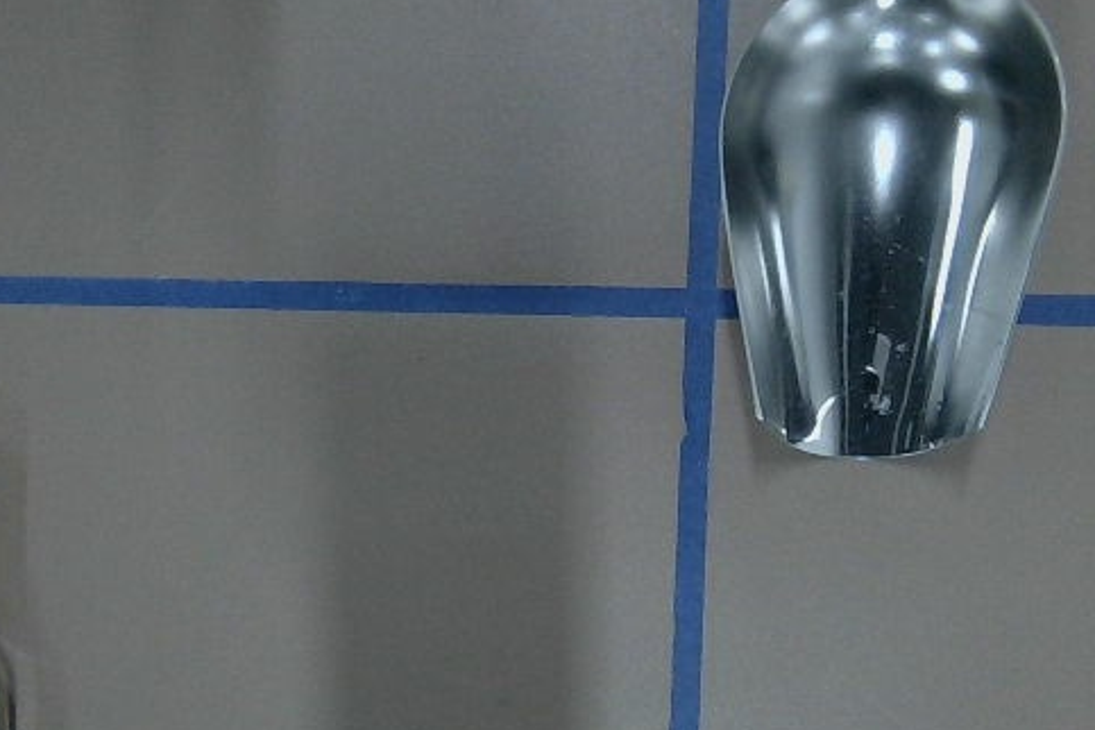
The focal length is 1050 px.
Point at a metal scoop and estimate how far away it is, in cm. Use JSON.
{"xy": [892, 182], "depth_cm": 30.4}
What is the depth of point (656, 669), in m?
0.357
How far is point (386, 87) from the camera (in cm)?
35.8
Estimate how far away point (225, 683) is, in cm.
37.3
